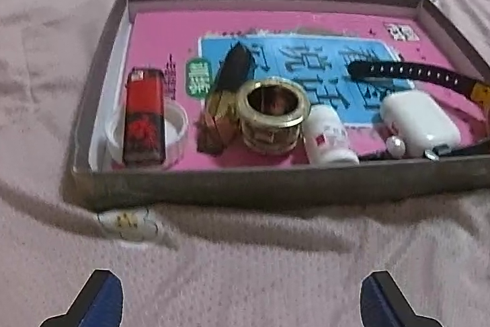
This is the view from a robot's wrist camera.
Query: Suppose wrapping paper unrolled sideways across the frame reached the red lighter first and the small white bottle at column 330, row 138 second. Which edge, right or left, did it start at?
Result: left
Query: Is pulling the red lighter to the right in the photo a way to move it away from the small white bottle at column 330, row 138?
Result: no
